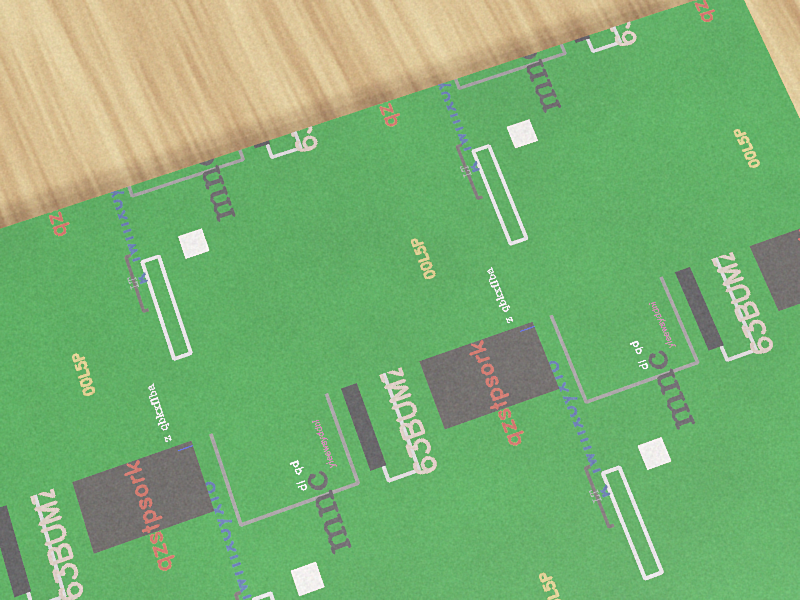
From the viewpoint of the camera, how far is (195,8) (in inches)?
16.77

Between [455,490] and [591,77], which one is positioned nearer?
[455,490]

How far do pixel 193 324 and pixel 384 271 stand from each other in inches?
2.00

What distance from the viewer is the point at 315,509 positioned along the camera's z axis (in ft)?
1.221

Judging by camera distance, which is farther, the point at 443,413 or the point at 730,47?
the point at 730,47

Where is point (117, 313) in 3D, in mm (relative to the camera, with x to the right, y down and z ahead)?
(-72, 3, 386)

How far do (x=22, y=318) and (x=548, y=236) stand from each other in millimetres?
137

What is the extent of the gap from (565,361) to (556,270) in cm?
2.4

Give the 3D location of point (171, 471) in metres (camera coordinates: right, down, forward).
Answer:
(-0.057, 0.043, 0.374)

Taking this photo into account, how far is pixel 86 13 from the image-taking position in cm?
42.5

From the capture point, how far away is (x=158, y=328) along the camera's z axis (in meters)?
0.385

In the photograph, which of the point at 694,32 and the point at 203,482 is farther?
the point at 694,32

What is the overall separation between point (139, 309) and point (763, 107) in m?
0.174

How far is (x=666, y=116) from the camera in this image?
15.86 inches

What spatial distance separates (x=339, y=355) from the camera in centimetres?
38.3

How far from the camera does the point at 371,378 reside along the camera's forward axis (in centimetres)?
38.2

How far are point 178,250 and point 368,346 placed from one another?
0.183ft

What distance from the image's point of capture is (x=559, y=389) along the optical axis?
38.1 cm

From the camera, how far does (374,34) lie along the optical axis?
0.424 m

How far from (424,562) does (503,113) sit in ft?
0.397

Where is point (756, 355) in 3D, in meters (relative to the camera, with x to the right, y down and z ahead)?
(0.091, 0.014, 0.384)
